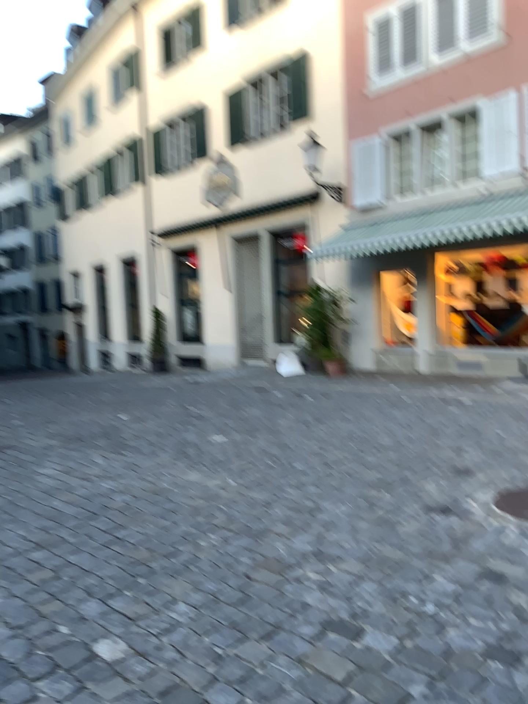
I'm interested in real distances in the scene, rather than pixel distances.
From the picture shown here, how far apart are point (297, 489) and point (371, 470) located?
73 centimetres

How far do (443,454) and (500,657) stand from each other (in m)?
2.87

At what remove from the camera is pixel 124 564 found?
2.99 metres

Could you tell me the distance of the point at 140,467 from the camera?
4.88 m

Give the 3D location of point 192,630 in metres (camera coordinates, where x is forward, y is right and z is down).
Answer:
(2.36, -0.28, 1.15)

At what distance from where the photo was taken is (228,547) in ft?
10.5

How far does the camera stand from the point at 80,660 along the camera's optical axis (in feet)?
7.15

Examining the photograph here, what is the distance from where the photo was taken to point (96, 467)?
16.0 feet

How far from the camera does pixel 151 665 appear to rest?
7.02ft

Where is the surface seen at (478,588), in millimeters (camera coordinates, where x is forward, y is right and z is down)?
(2697, 995, 1127)

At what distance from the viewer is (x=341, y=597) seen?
2619 mm

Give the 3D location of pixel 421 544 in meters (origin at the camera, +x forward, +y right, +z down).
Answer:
(3.20, 0.87, 1.10)

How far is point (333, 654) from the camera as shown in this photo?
2180 mm

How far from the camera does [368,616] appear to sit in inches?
96.5

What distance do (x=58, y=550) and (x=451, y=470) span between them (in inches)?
114
